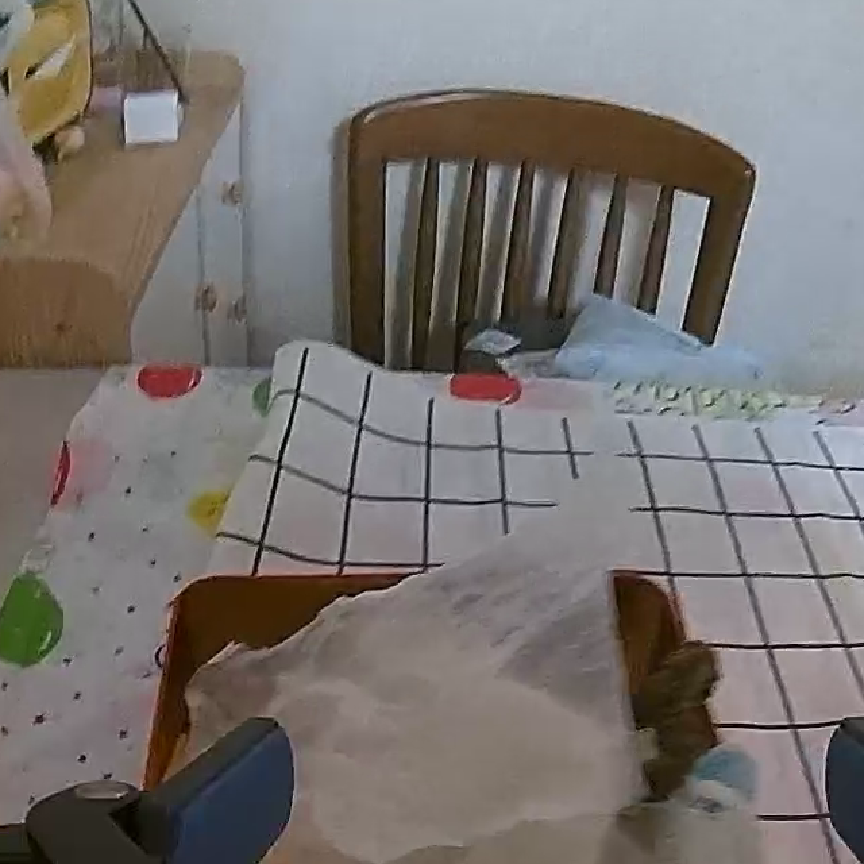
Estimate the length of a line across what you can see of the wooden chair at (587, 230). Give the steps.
True span ≈ 46.4 cm
Edge pixels: (335, 230), (743, 230)
Span in pixels = 743 − 335 = 408 px
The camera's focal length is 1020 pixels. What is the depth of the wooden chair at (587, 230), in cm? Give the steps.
Depth = focal length × true span ÷ span in pixels = 1020 × 46.4 ÷ 408 = 116.0 cm
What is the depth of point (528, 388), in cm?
61.0
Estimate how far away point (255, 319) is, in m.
1.242
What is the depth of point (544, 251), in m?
1.193
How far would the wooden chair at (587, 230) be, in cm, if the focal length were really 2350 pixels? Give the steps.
Depth = focal length × true span ÷ span in pixels = 2350 × 46.4 ÷ 408 = 267.3 cm
